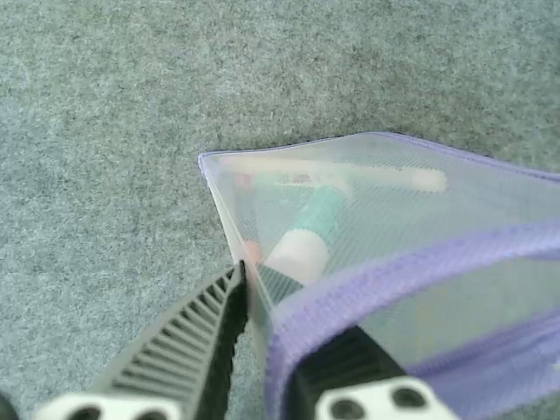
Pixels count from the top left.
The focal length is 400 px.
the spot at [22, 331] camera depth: 10.1 inches
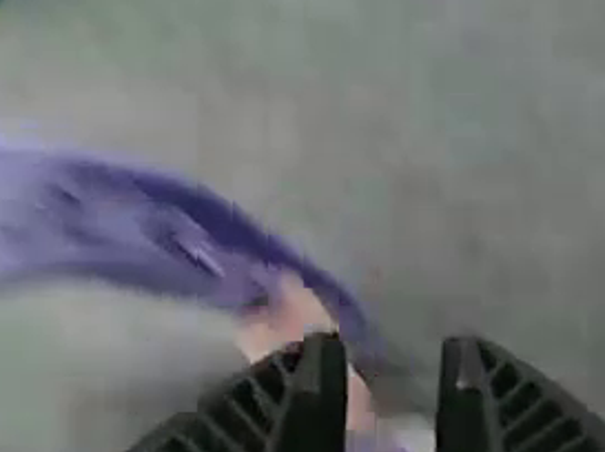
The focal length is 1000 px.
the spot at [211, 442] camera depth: 4.1 inches
